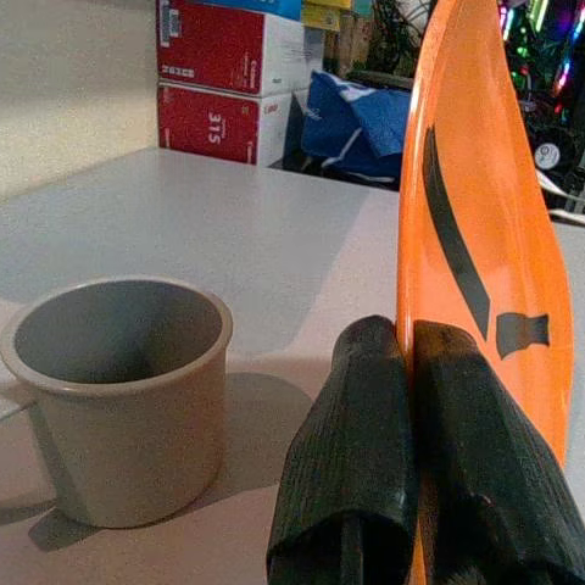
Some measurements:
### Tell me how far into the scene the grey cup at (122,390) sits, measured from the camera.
16.8 centimeters.

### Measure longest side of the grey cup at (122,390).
10.8 centimeters.

